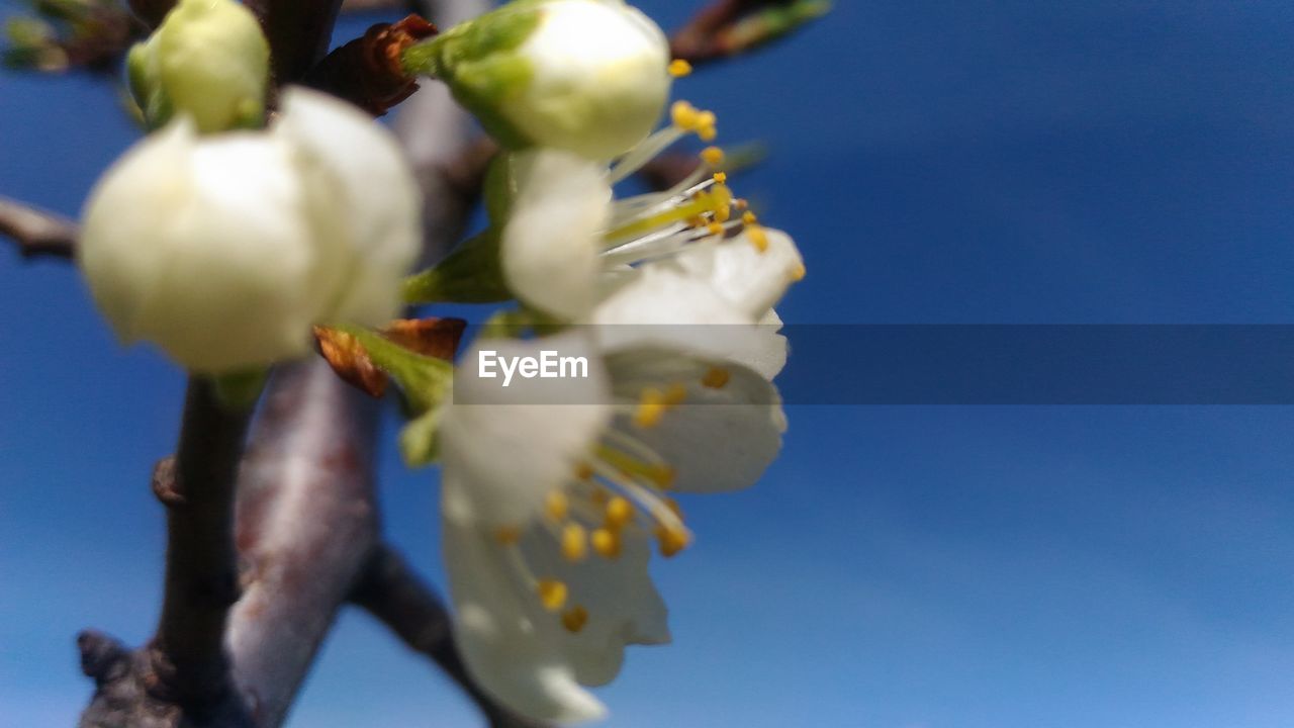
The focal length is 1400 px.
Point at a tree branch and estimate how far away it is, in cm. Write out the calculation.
Position in the image: (189, 589)
Opposite edges: (156, 727), (212, 385)
Apparent size = sqrt((212 - 156)^2 + (727 - 385)^2) = 347 px
Physical size: about 1.8 cm
Depth = focal length * physical size / apparent size = 1400 * 1.8 / 347 = 7.3 cm
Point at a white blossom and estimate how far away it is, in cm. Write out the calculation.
Position in the image: (251, 235)
Opposite edges: (86, 279), (417, 193)
Apparent size = sqrt((417 - 86)^2 + (279 - 193)^2) = 342 px
Physical size: about 1.2 cm
Depth = focal length * physical size / apparent size = 1400 * 1.2 / 342 = 4.9 cm
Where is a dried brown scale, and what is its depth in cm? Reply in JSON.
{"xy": [372, 66], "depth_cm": 6.2}
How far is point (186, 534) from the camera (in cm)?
6.7
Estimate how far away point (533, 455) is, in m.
0.055
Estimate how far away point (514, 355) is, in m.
0.054
